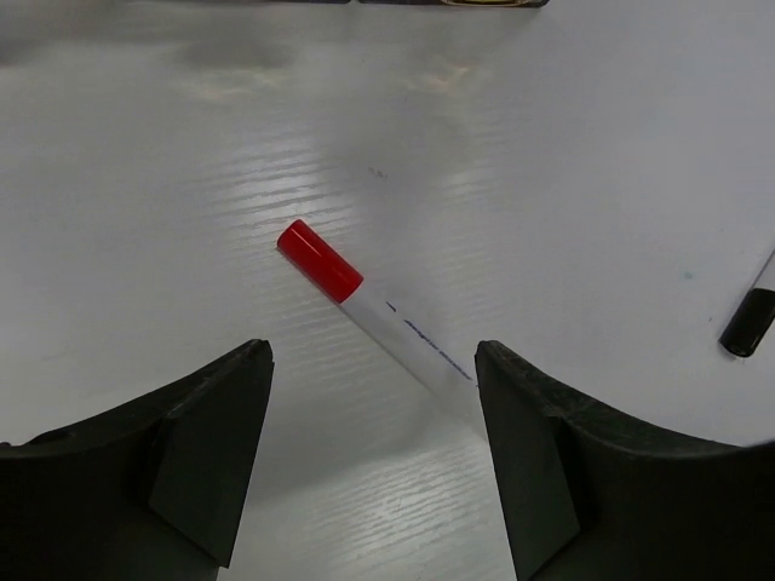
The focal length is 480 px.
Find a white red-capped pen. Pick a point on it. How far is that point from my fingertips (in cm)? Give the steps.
Where the fingertips would meet: pixel (372, 349), depth ≈ 14.9 cm
White red-capped pen: pixel (363, 317), depth ≈ 16.7 cm
Ahead = object depth - fingertip depth = 16.7 - 14.9 = 1.8 cm
Right of the fingertips ≈ -0.4 cm
Down from the fingertips ≈ -0.9 cm
Distance = sqrt(ahead^2 + right^2 + down^2) = sqrt(1.8^2 + (-0.4)^2 + (-0.9)^2) = 2.1 cm
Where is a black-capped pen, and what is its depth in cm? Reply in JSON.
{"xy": [747, 321], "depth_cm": 20.1}
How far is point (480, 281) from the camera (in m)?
0.18
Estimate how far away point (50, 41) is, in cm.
14.8
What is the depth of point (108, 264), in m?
0.15
